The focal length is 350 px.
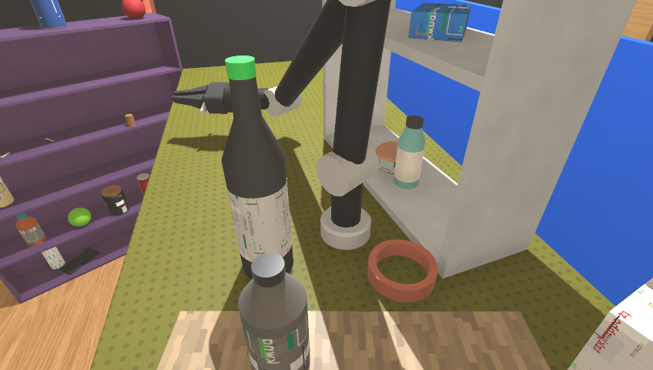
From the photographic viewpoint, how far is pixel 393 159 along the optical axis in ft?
2.26

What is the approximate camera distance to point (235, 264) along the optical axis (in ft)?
1.75

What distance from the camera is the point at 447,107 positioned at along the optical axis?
1.06m

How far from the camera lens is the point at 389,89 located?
145.7 centimetres

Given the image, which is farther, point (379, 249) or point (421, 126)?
point (421, 126)

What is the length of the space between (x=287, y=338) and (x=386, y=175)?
0.44 meters

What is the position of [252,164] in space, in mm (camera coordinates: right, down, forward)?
(-83, -23, 396)

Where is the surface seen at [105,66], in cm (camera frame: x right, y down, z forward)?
(-89.6, -47.8, 142.1)

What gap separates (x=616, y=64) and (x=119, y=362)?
0.83 meters

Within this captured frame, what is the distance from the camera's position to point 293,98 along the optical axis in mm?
729

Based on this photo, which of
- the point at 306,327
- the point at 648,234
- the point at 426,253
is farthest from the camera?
the point at 648,234

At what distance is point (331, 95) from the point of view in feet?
2.65

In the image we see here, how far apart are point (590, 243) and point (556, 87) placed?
42.9 centimetres

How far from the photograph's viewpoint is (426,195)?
0.65m

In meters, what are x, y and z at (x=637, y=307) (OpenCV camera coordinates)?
(0.168, 0.066, 0.190)

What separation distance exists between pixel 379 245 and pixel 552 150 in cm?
26.0

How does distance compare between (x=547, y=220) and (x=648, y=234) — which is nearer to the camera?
(x=648, y=234)

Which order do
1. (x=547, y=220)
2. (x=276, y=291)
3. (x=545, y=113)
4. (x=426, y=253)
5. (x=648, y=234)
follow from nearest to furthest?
1. (x=276, y=291)
2. (x=545, y=113)
3. (x=426, y=253)
4. (x=648, y=234)
5. (x=547, y=220)

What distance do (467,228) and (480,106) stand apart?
16.9 cm

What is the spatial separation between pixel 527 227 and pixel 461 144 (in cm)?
53.6

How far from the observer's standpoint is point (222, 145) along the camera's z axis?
2.787 feet

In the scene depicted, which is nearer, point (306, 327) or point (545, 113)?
point (306, 327)

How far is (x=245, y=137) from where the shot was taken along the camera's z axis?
0.39 metres
